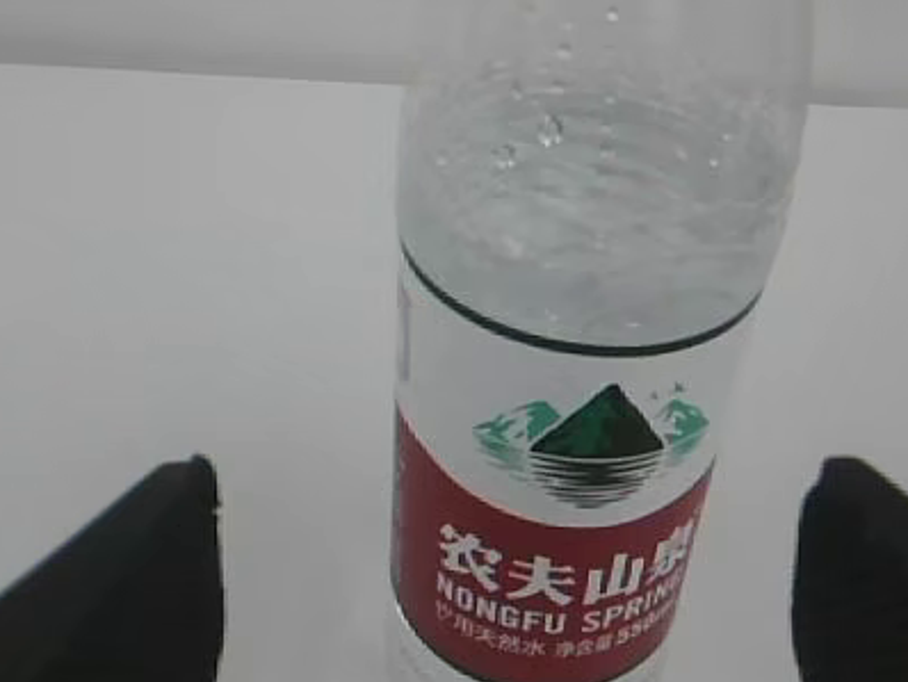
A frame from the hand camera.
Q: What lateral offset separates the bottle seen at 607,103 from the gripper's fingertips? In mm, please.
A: right by 16
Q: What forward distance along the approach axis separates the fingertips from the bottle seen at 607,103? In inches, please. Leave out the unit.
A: 2.0
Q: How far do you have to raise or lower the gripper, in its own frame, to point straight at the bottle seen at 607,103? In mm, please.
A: up by 29
